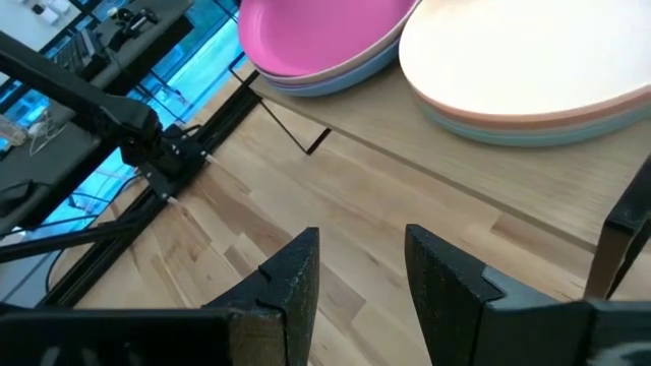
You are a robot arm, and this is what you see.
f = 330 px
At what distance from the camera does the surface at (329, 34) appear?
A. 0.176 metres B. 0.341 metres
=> B
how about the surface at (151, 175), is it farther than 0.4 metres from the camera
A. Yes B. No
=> A
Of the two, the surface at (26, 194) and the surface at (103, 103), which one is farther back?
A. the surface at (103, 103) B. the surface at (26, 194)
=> B
